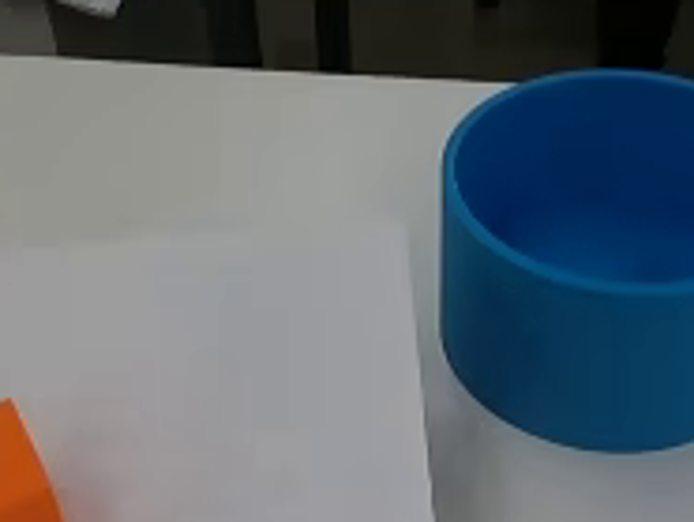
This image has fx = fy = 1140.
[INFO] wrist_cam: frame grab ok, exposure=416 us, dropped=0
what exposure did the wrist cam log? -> The logged exposure was 416 us.
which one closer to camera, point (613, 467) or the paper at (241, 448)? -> The paper at (241, 448).
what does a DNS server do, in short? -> It translates domain names into IP addresses.
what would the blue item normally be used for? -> Holding small things
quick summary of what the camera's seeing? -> A blue round container sits on a white table beside what looks like a sheet of white paper, with part of an orange object at the lower left.
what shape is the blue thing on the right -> Cylinder with an open top
